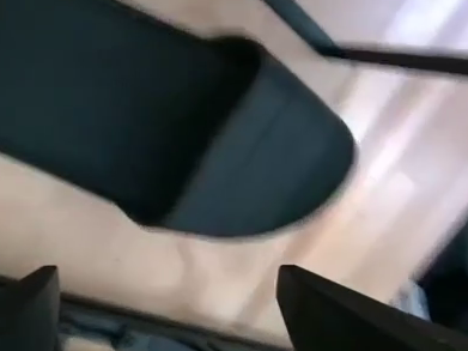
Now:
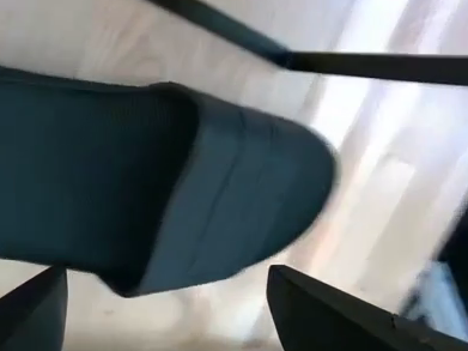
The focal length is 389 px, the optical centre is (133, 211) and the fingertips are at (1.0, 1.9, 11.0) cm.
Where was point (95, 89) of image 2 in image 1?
[167, 28]
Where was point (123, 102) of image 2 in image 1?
[187, 47]
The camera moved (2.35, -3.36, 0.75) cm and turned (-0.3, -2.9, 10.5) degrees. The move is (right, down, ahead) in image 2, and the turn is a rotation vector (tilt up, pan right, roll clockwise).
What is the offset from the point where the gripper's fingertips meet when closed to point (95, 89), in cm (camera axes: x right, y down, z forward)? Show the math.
Same point in image 1: (167, 28)
Lens distortion: small
With the camera's turn undone = (167, 28) rotated by (0.3, 2.9, -10.5) degrees = (153, 20)
Shift in y = 20 − 89 = -69 px
Pixels from centre = 20 − 211 = -191 px
Depth = (focal length × move down − pixels from centre × move ahead) ÷ shift = (389 × (-3.36) − (-191) × 0.75) ÷ (-69) = (-1307.04 − (-143.25)) ÷ (-69) = -1163.79 ÷ (-69) = 16.9 cm
Right of the camera = (x − centre x) × depth ÷ focal length = (95 − 133) × 16.9 ÷ 389 = -1.7 cm
Down from the camera = (y − centre y) × depth ÷ focal length = (89 − 211) × 16.9 ÷ 389 = -5.3 cm
Offset = (right, down, depth) − fingertips = (-1.7, -5.3, 16.9) − (1.0, 1.9, 11.0) = (-2.7, -7.2, 5.9) cm
Between the fingers? no
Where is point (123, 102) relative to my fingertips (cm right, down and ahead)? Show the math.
Same point in image 1: (187, 47)
Lens distortion: small
With the camera's turn undone = (187, 47) rotated by (0.3, 2.9, -10.5) degrees = (176, 35)
Shift in y = 35 − 102 = -67 px
Pixels from centre = 35 − 211 = -176 px
Depth = (focal length × move down − pixels from centre × move ahead) ÷ shift = (389 × (-3.36) − (-176) × 0.75) ÷ (-67) = (-1307.04 − (-132)) ÷ (-67) = -1175.04 ÷ (-67) = 17.5 cm
Right of the camera = (x − centre x) × depth ÷ focal length = (123 − 133) × 17.5 ÷ 389 = -0.4 cm
Down from the camera = (y − centre y) × depth ÷ focal length = (102 − 211) × 17.5 ÷ 389 = -4.9 cm
Offset = (right, down, depth) − fingertips = (-0.4, -4.9, 17.5) − (1.0, 1.9, 11.0) = (-1.4, -6.8, 6.5) cm
Between the fingers? no
